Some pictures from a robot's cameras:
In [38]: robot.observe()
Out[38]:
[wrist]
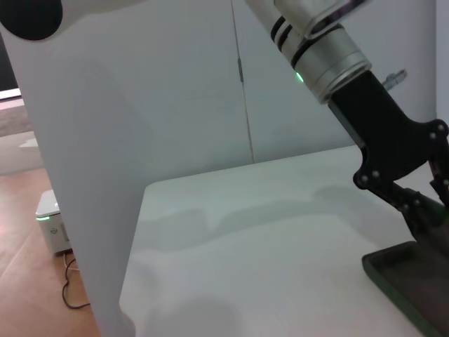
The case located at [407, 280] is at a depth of 42.7 cm.
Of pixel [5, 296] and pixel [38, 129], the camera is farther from pixel [5, 296].
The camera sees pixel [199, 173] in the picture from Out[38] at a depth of 79.7 cm.
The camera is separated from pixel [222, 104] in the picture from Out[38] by 75.8 cm.
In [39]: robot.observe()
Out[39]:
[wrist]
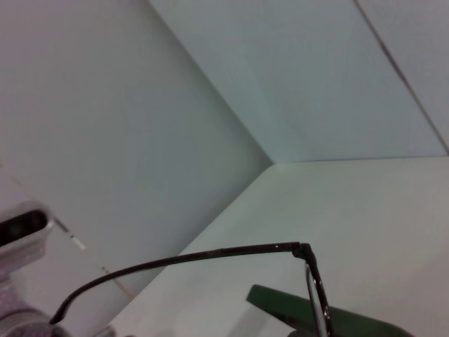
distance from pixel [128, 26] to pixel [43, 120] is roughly 23.0 cm
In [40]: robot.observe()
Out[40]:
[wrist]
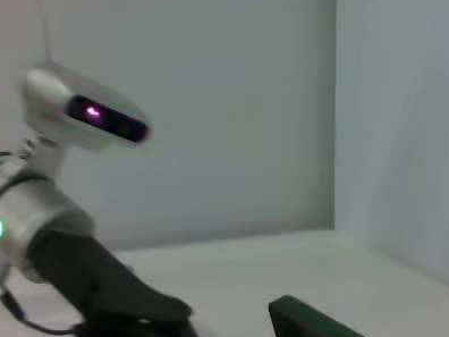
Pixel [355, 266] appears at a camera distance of 73.5 cm.
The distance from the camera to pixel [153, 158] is 80.2 cm.
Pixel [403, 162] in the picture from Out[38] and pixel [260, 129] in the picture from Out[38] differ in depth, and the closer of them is pixel [403, 162] in the picture from Out[38].
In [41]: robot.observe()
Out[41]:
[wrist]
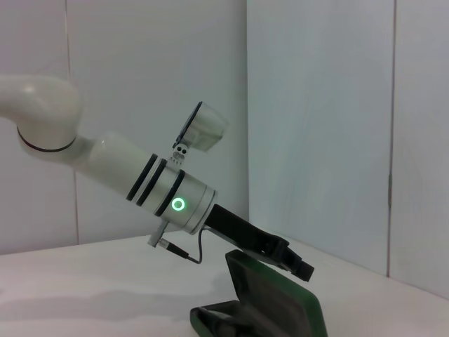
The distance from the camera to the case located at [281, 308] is 39.6 cm.
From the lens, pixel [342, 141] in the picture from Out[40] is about 85.5 cm away.
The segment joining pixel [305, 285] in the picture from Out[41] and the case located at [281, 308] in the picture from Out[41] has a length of 18.8 cm.
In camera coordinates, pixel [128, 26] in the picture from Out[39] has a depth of 78.5 cm.
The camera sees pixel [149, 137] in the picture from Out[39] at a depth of 80.8 cm.
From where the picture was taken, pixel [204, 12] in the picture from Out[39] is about 69.6 cm away.
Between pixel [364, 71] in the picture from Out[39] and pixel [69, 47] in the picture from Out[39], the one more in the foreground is pixel [364, 71] in the picture from Out[39].
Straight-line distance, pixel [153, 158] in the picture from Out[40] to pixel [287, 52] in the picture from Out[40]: 20.9 cm.
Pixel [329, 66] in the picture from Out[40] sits 86.4 cm from the camera.
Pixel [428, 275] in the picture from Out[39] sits 41.0 cm from the camera.
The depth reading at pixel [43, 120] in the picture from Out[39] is 71.0 cm.
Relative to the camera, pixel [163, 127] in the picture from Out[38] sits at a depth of 75.9 cm.
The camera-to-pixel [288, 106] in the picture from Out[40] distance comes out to 85.5 cm.
